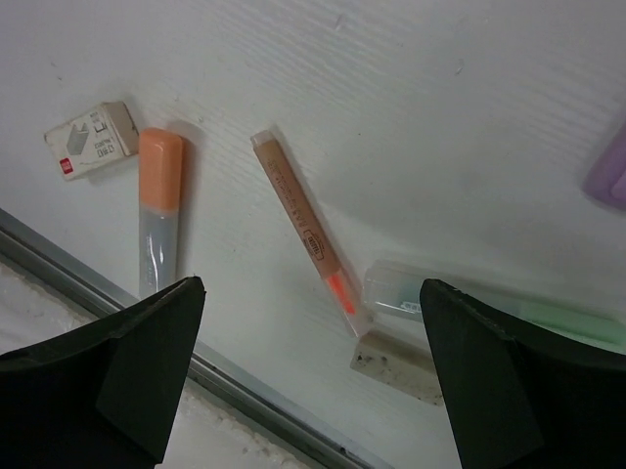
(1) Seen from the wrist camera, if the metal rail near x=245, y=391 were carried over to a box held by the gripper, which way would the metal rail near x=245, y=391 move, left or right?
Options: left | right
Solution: right
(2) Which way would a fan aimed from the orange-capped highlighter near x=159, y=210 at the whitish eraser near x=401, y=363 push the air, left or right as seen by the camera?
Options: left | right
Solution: right
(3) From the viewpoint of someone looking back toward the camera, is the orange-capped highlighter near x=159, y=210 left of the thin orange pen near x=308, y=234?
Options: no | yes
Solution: no
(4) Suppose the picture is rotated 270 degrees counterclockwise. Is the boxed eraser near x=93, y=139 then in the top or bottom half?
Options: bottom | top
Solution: top
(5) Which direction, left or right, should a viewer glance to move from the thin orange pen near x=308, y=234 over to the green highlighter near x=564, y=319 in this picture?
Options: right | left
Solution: right
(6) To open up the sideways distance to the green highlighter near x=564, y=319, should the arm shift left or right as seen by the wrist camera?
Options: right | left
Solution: left
